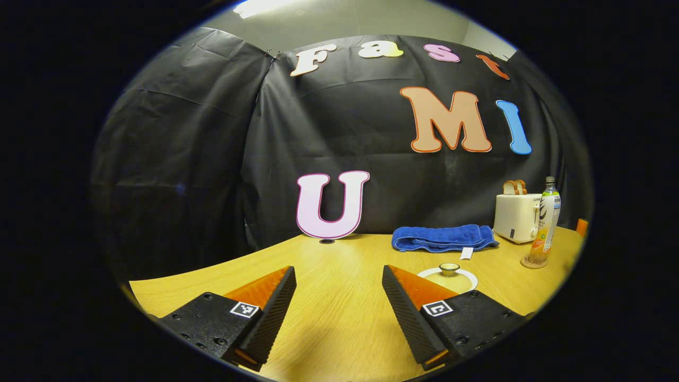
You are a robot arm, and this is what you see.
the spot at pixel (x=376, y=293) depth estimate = 240mm
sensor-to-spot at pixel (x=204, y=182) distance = 529mm
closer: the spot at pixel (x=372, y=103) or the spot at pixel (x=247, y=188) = The spot at pixel (x=372, y=103)
